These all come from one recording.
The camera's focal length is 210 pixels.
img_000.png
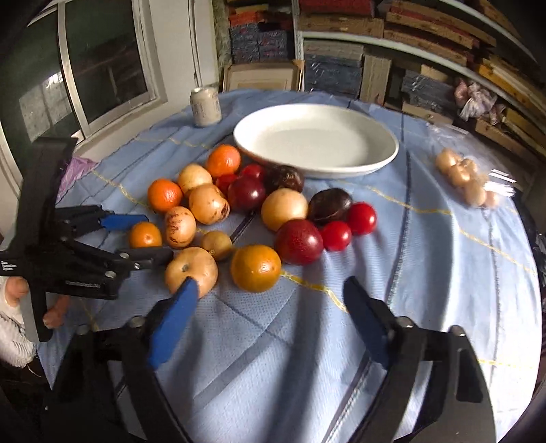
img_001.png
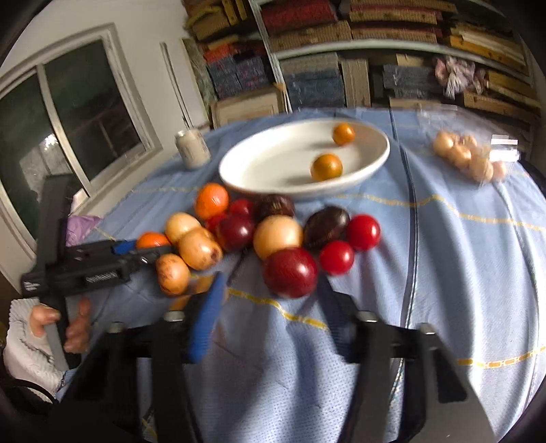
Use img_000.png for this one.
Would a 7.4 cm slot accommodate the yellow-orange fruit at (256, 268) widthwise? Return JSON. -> {"result": true}
